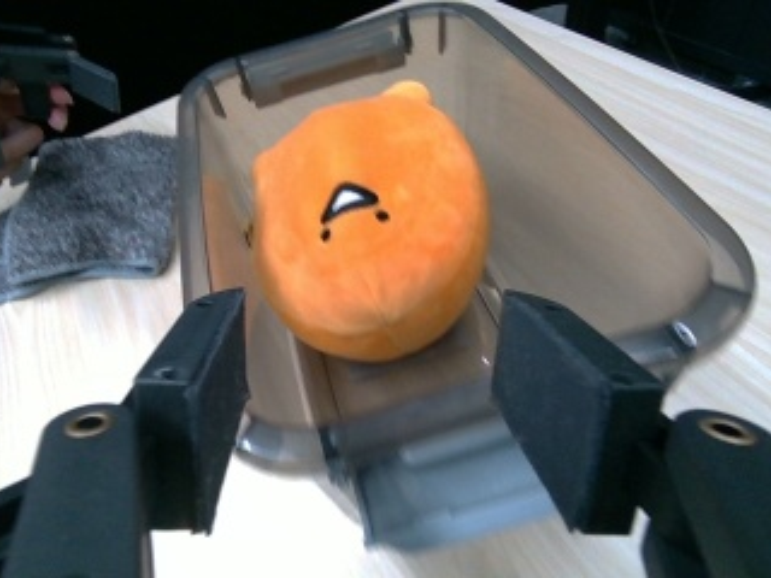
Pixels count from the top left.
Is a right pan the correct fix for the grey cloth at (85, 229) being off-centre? No.
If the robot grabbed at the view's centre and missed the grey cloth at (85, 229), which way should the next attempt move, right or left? Left.
